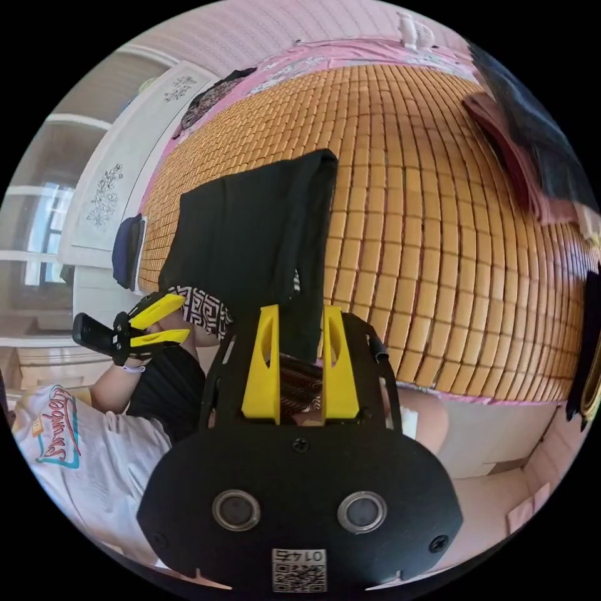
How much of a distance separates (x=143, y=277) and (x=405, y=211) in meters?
0.836

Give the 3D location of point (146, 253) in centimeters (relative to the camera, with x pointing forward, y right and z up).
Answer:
(53.3, -63.1, 21.5)

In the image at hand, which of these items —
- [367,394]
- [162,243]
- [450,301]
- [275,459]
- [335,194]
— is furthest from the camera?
[162,243]

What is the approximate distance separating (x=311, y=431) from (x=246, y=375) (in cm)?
3.7

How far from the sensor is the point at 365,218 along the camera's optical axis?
0.626 feet

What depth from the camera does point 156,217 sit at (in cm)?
51.7

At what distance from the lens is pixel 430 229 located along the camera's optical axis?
0.157 m

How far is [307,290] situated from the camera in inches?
8.41

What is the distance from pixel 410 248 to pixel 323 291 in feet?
0.374

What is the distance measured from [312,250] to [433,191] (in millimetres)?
178

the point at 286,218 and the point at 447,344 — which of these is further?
the point at 286,218

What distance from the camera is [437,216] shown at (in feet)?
0.500

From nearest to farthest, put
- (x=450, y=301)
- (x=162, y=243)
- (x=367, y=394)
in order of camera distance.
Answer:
1. (x=367, y=394)
2. (x=450, y=301)
3. (x=162, y=243)

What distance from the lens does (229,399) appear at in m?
0.061

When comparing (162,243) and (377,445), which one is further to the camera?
(162,243)

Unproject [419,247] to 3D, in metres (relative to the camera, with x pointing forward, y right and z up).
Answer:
(0.165, 0.134, 0.066)

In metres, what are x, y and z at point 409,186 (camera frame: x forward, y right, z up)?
(0.165, 0.137, 0.150)

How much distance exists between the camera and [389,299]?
0.586ft

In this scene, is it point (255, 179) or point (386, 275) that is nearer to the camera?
point (386, 275)

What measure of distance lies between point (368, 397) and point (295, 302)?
0.167 m

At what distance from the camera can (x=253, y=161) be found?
0.289 m

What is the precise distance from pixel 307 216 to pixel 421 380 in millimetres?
246

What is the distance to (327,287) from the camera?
0.210m
